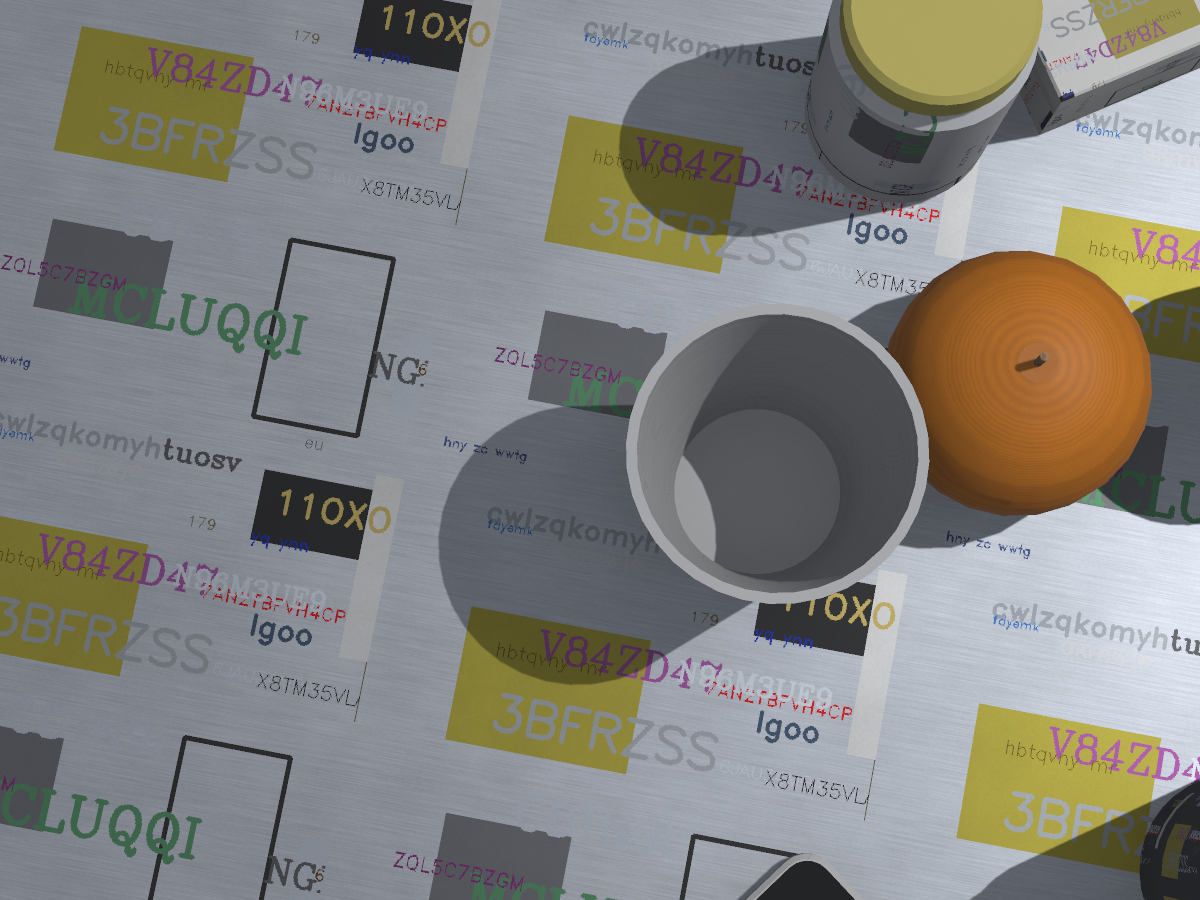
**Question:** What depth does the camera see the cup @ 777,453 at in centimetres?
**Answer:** 72.5

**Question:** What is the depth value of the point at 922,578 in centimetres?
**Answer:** 72.3

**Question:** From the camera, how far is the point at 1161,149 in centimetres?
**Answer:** 74.1

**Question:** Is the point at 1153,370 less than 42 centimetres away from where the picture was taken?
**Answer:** No

